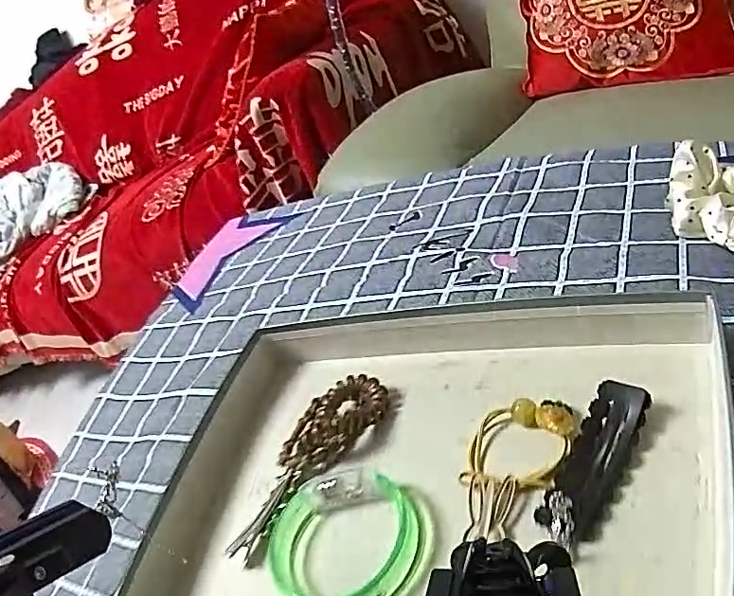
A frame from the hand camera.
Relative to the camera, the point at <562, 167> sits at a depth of 0.481 m.
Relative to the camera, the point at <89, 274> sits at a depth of 1.474 m.
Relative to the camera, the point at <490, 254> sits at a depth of 0.411 m.
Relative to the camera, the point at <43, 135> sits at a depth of 2.042 m.
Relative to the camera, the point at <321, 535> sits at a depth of 0.277 m.
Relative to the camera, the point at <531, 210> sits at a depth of 0.438 m.
